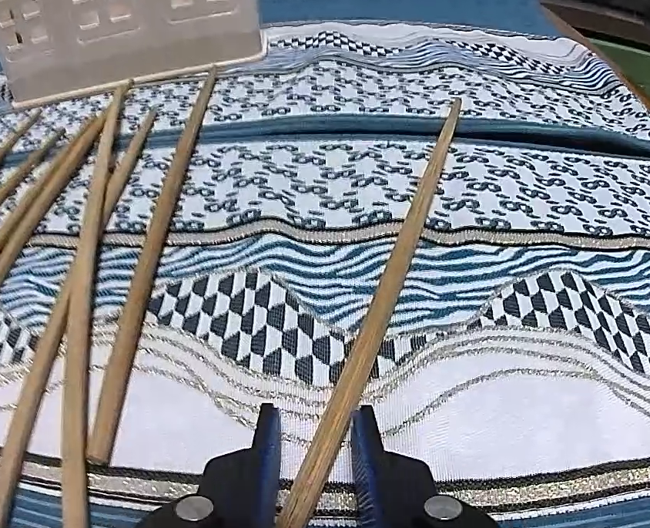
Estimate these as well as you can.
Please report the distance between the lens and the point at (95, 122).
Answer: 24.1 cm
camera to the point at (643, 233) distance pls
Answer: 17.9 cm
Does the point at (198, 116) appear deeper in the image than the point at (518, 298)? Yes or no?
Answer: yes
Which is closer to where the photo was taken from, the point at (136, 300) or the point at (226, 179)?
Answer: the point at (136, 300)
